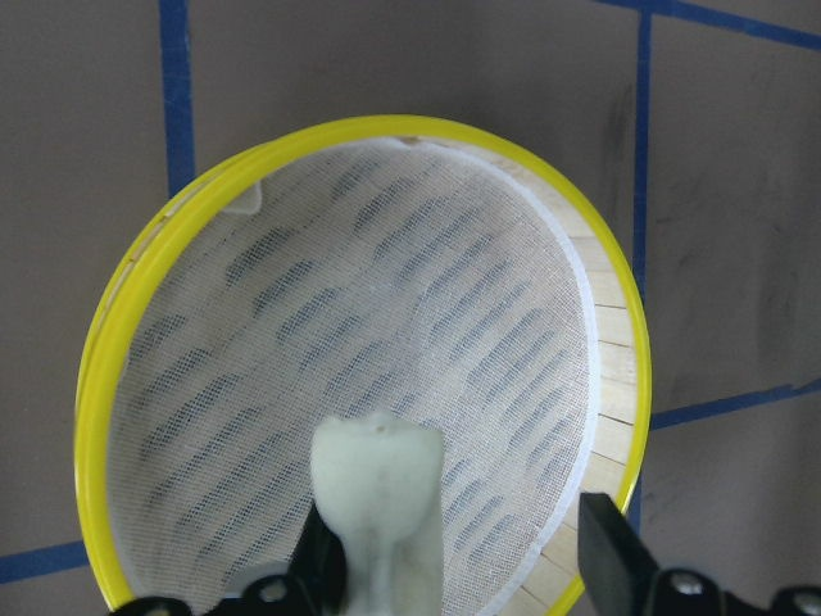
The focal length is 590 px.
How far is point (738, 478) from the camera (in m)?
0.398
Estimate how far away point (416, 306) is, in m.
0.258
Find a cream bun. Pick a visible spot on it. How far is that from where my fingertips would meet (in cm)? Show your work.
Where the fingertips would meet: at (459, 523), depth ~ 16.0 cm
Cream bun: at (379, 501), depth ~ 13.6 cm
Ahead = object depth - fingertip depth = 13.6 - 16.0 = -2.4 cm
Right of the fingertips ~ -2.0 cm
Down from the fingertips ~ -1.4 cm
Straight-line distance = sqrt(ahead**2 + right**2 + down**2) = sqrt((-2.4)**2 + (-2.0)**2 + (-1.4)**2) = 3.4 cm
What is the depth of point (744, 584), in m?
0.413
